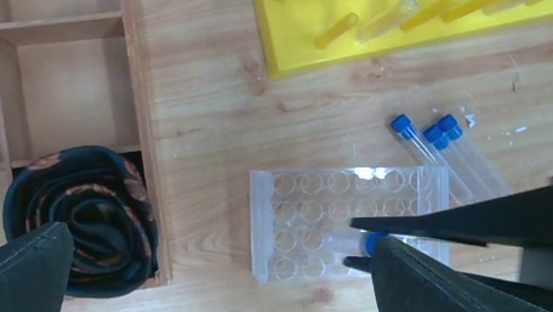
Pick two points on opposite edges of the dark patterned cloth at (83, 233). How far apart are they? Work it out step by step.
True size ~ 8.9 cm
Edges: (56, 153), (104, 296)
Apparent size = sqrt((104 - 56)**2 + (296 - 153)**2) = 151 px
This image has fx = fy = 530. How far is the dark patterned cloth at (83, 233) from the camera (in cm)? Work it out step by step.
Depth = focal length * true size / apparent size = 530 * 8.9 / 151 = 31.2 cm
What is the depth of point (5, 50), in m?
0.340
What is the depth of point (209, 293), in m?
0.381
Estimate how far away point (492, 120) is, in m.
0.395
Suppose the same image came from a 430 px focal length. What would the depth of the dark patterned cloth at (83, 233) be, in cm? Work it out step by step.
Depth = focal length * true size / apparent size = 430 * 8.9 / 151 = 25.3 cm
